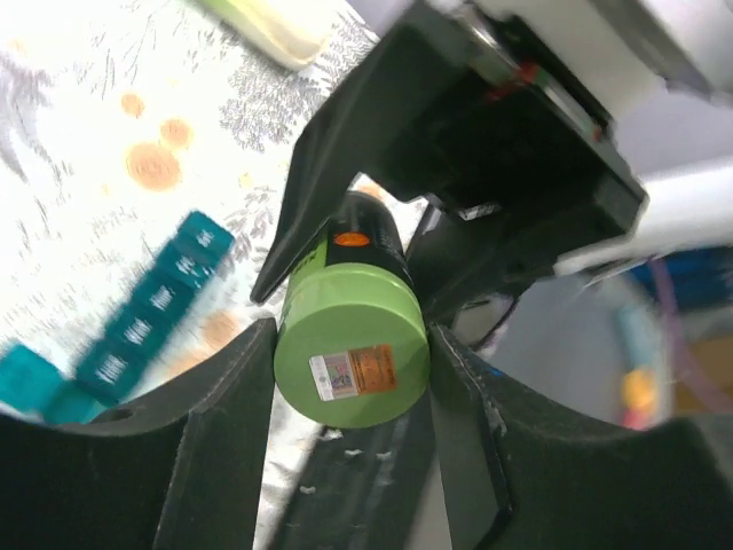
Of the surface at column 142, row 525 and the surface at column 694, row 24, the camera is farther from the surface at column 694, row 24.
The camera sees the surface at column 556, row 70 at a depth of 132 millimetres.
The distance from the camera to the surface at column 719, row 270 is 1634 millimetres.
